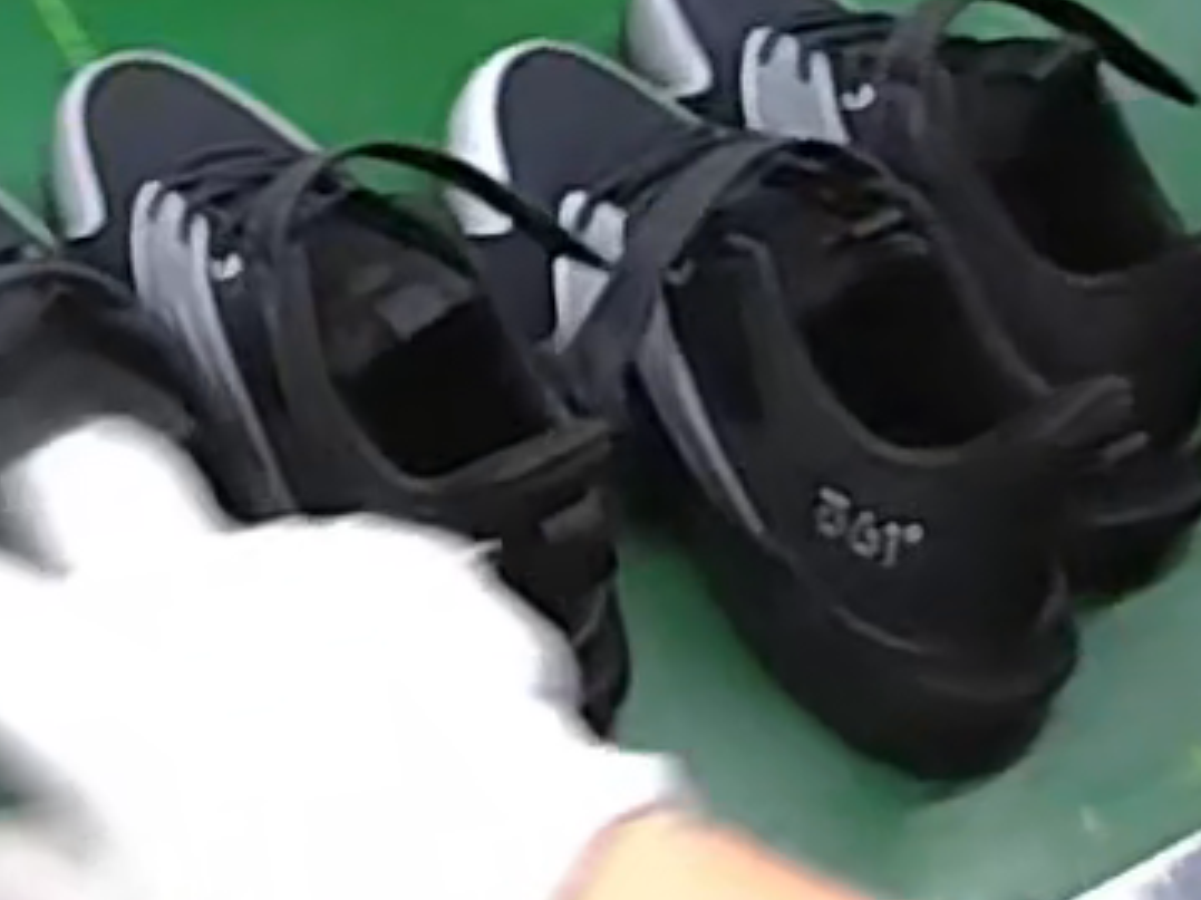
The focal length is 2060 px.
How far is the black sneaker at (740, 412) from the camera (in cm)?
63.7
